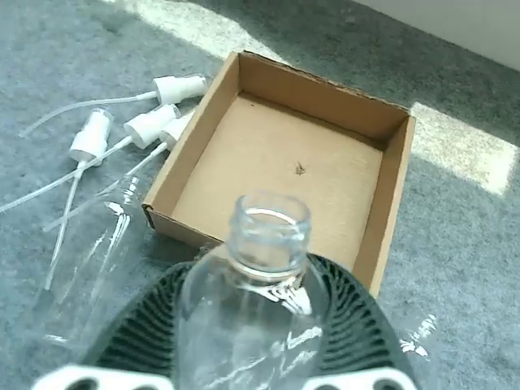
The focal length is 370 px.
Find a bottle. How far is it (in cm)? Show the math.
Location: (253, 305)
Edge pixels: (181, 291), (327, 291)
Span in pixels = 327 - 181 = 146 px
Actual span ≈ 4.0 cm
Distance from the camera = focal length × actual span / span in pixels = 370 × 4.0 / 146 = 10.1 cm
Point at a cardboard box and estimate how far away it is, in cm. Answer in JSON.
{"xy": [275, 127], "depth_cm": 31.3}
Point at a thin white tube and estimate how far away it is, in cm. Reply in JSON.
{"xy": [127, 140], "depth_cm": 27.6}
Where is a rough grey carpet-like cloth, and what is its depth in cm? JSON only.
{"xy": [71, 50], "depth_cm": 32.5}
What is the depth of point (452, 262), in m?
0.28
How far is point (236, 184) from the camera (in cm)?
28.5
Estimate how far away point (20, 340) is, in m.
0.22
